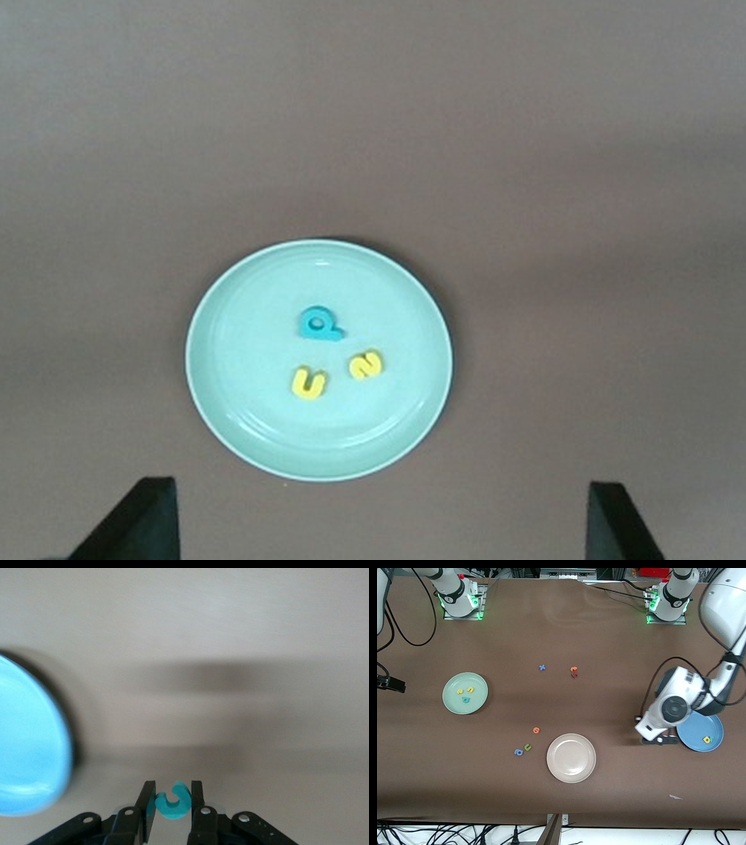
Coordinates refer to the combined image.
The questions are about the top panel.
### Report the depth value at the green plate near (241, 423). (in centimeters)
Approx. 56.6 centimeters.

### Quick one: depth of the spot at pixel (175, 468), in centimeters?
Approx. 59.5 centimeters.

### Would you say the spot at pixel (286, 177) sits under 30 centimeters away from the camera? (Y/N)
N.

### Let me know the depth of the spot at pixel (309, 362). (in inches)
Approx. 21.8 inches.

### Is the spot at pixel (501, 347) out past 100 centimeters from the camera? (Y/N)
N.

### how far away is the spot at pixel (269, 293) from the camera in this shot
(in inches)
Approx. 21.1 inches.

